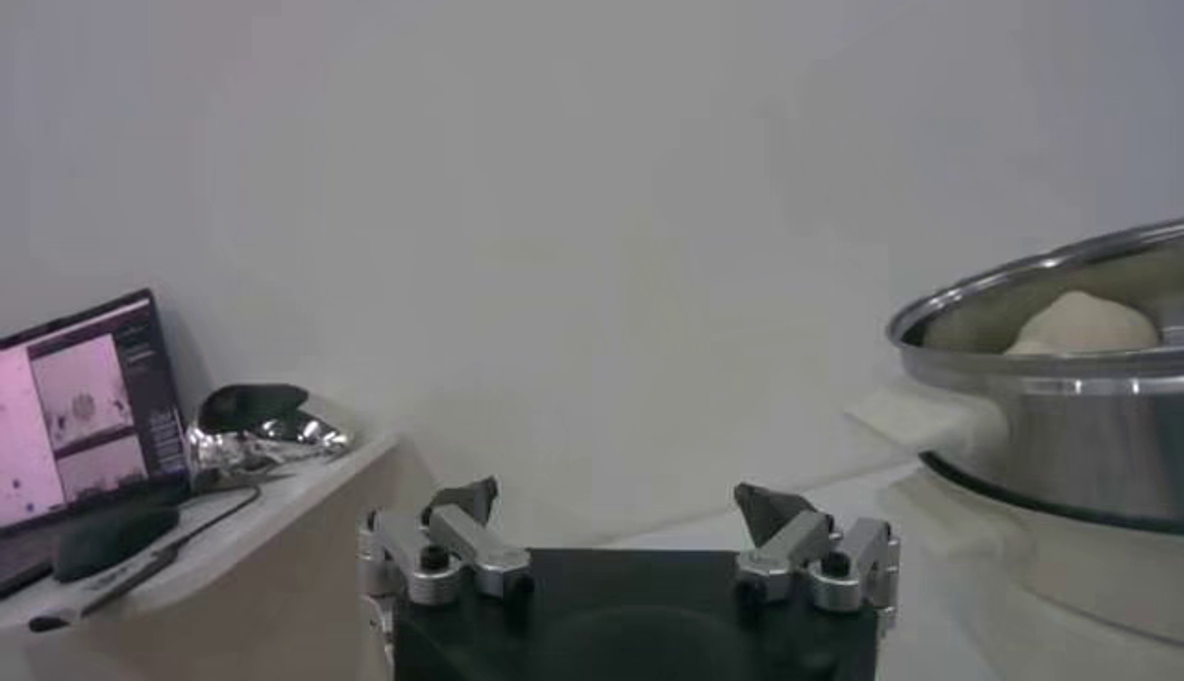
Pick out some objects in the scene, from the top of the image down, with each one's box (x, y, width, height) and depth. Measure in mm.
1. metal steamer pot: [851, 220, 333, 422], 248 mm
2. laptop: [0, 291, 187, 307], 763 mm
3. black computer mouse: [54, 505, 125, 78], 507 mm

